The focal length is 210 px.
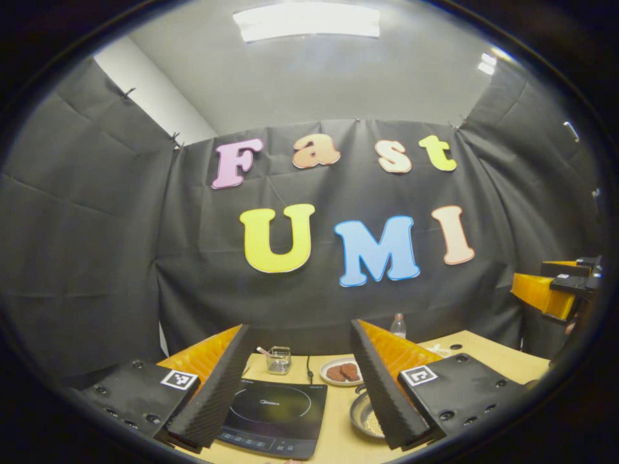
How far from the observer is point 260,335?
0.818m

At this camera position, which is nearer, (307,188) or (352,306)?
(352,306)

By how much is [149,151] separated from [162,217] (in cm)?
52.2

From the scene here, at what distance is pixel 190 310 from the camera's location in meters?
0.834

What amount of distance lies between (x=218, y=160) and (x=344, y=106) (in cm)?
231.7

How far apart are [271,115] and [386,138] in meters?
2.268

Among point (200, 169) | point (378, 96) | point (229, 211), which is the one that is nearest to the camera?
point (229, 211)

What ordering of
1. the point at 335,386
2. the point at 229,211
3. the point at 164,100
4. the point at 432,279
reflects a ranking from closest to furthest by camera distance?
1. the point at 335,386
2. the point at 432,279
3. the point at 229,211
4. the point at 164,100

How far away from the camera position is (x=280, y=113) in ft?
8.461

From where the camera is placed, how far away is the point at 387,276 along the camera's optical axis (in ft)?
2.762

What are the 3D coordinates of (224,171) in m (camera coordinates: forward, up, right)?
(1.073, 0.404, -0.484)

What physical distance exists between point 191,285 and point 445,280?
3.988 ft

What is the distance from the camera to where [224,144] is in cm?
115.8

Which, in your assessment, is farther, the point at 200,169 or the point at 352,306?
the point at 200,169

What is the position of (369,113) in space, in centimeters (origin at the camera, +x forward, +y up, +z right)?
(248.5, 198.7, 91.4)

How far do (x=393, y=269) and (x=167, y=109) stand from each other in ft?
9.209

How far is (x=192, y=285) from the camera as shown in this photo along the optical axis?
86.1cm

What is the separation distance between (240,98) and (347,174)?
243.0 cm

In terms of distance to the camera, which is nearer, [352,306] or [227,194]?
[352,306]

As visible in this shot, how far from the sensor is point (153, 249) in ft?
2.877

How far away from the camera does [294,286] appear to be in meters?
0.864

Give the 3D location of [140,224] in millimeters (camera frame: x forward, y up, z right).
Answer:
(817, 50, -880)

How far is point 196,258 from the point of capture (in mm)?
901
